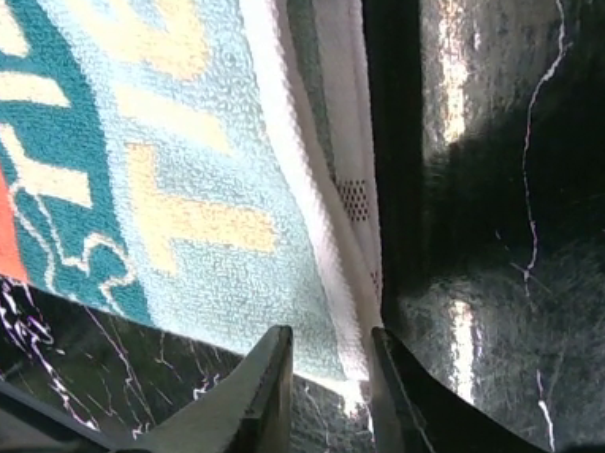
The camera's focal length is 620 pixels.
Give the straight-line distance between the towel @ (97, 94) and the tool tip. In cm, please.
8.1 cm
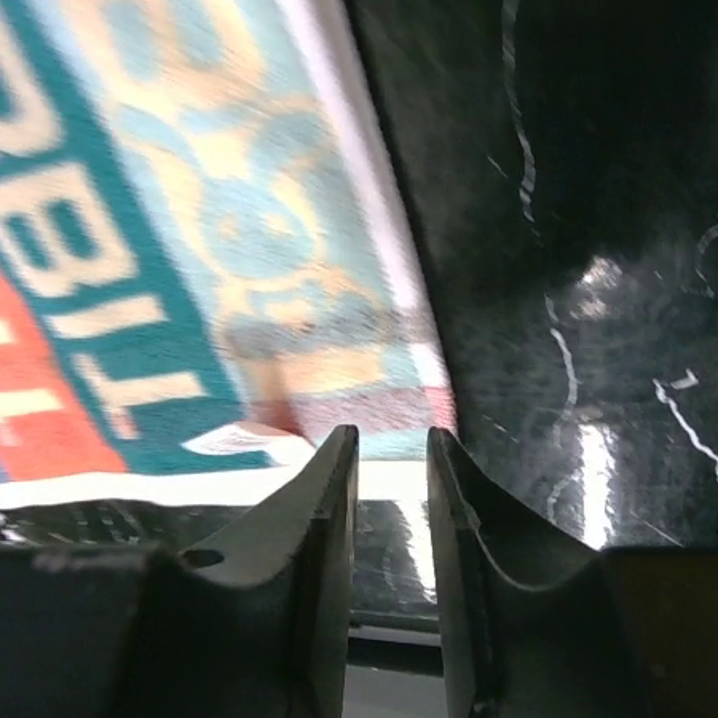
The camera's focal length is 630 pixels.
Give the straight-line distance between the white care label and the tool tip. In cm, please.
7.2 cm
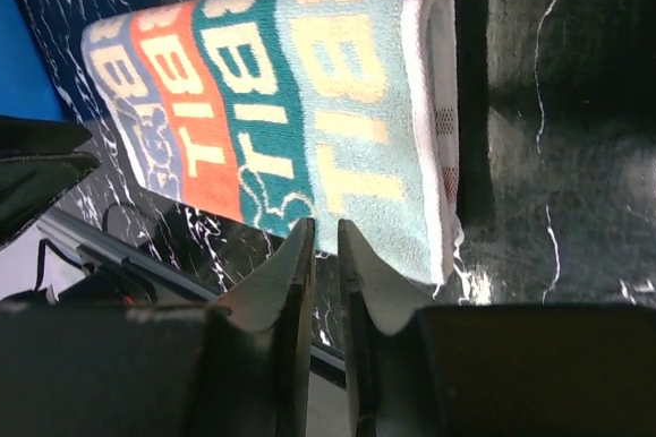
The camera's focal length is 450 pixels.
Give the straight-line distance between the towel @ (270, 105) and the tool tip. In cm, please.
9.1 cm
